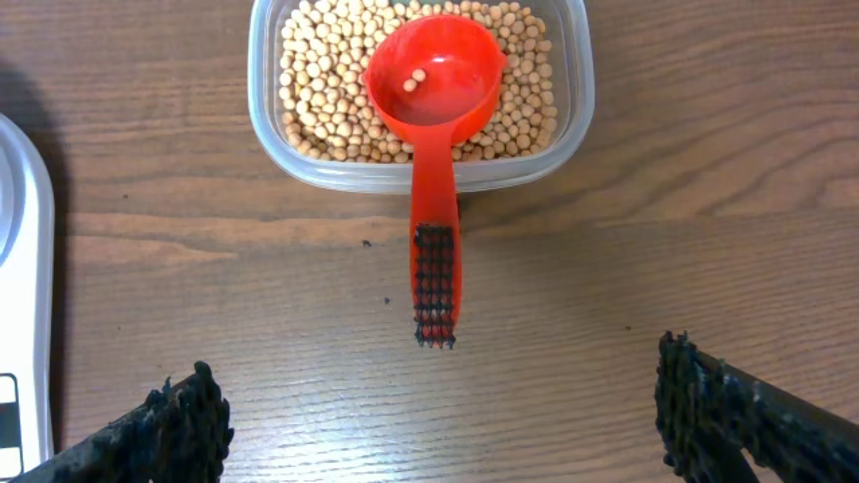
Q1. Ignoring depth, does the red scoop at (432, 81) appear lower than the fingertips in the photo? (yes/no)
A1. no

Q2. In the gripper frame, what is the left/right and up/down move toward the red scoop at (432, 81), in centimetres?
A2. right by 0.3 centimetres / up by 5.2 centimetres

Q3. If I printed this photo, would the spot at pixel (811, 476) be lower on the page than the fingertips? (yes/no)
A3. yes

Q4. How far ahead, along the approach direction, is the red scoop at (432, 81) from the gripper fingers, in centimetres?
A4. around 17.3 centimetres

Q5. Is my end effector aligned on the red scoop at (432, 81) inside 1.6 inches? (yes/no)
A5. no

